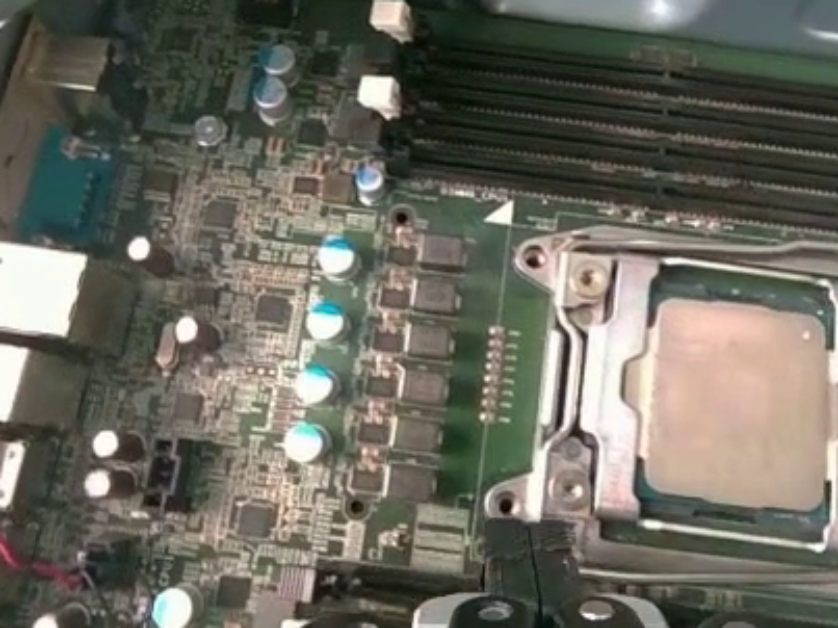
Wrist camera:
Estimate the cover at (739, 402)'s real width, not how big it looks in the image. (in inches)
1.6 inches
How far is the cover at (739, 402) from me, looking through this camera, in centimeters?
17.8 centimeters
